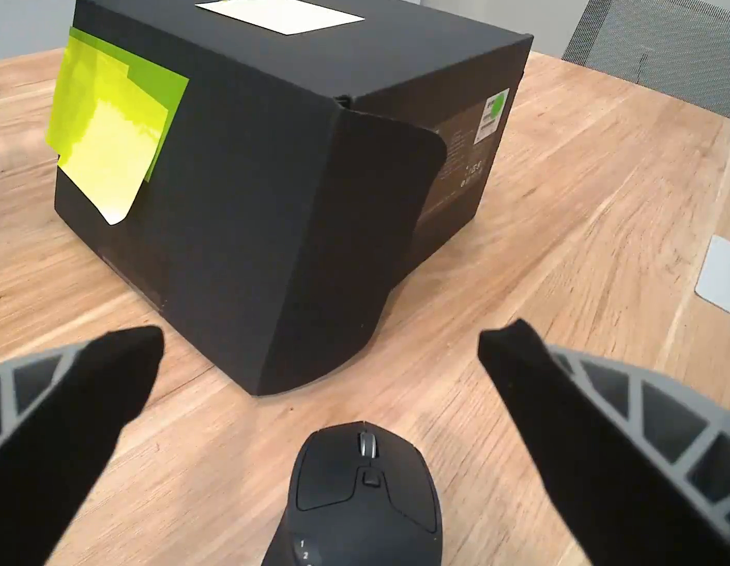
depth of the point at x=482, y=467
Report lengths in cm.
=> 25.6 centimetres
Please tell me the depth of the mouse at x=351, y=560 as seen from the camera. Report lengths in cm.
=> 17.7 centimetres
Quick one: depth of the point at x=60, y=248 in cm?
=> 31.8 centimetres
